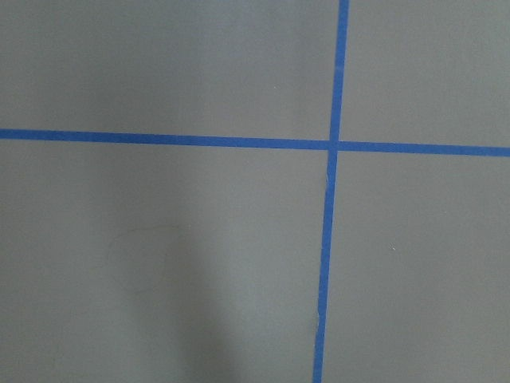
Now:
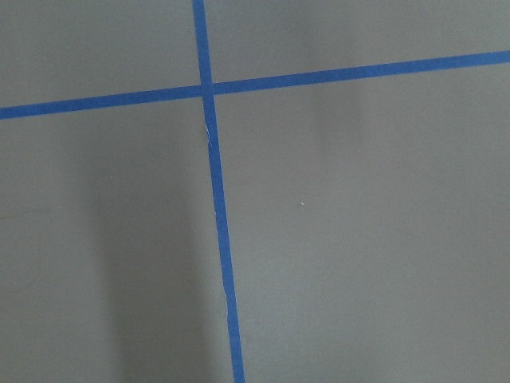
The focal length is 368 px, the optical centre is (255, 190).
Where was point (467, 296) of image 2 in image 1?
[492, 318]
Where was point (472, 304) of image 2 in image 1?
[495, 325]
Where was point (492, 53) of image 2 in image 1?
out of view
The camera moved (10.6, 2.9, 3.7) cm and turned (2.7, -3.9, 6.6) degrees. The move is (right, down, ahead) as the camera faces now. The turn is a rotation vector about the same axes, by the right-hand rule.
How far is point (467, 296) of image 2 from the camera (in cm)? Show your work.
In image 1: (492, 318)
Lens distortion: small
Without the rotation = (492, 318) rotated by (-2.7, 3.9, -6.6) degrees = (549, 313)
Shift in x = 549 − 467 = 82 px
Pixels from centre = 549 − 255 = 294 px
Depth = (focal length × move right − pixels from centre × move ahead) / shift = (368 × 10.6 − 294 × 3.7) / 82 = (3900.8 − 1087.8) / 82 = 2813 / 82 = 34.3 cm
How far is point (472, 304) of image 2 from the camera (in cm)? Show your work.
In image 1: (495, 325)
Lens distortion: small
Without the rotation = (495, 325) rotated by (-2.7, 3.9, -6.6) degrees = (553, 320)
Shift in x = 553 − 472 = 81 px
Pixels from centre = 553 − 255 = 298 px
Depth = (focal length × move right − pixels from centre × move ahead) / shift = (368 × 10.6 − 298 × 3.7) / 81 = (3900.8 − 1102.6) / 81 = 2798.2 / 81 = 34.5 cm
